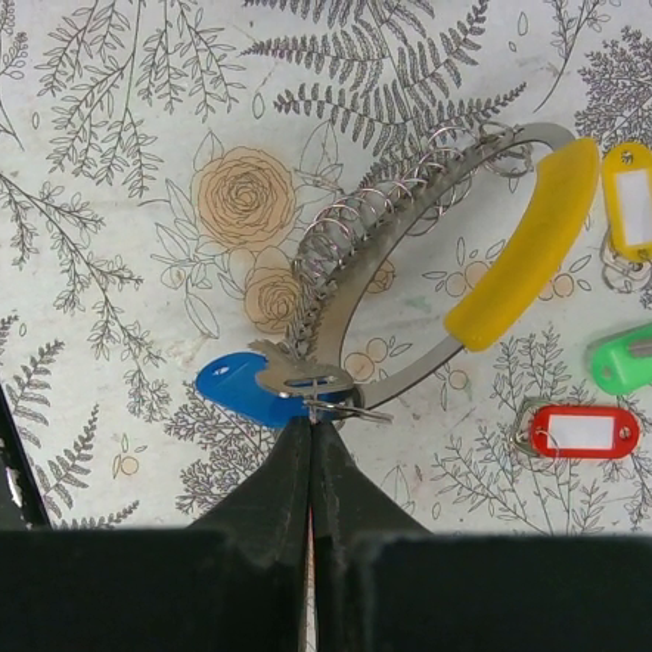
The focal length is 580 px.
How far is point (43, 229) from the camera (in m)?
0.22
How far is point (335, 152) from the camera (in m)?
0.22
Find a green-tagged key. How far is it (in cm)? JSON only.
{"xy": [620, 372], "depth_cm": 23.2}
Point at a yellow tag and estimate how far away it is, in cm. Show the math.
Location: (629, 168)
Edges: (626, 144), (643, 262)
Apparent span = √((643 − 626)² + (262 − 144)²) = 119 px
Actual span ≈ 4.8 cm
Distance = focal length × actual span / apparent span = 580 × 4.8 / 119 = 23.4 cm
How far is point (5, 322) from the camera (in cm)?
22.3
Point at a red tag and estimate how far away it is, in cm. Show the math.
Location: (564, 431)
Edges: (584, 458), (585, 407)
Apparent span = √((585 − 584)² + (458 − 407)²) = 51 px
Actual span ≈ 2.2 cm
Distance = focal length × actual span / apparent span = 580 × 2.2 / 51 = 25.0 cm
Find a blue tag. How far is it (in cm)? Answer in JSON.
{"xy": [236, 369], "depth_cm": 16.8}
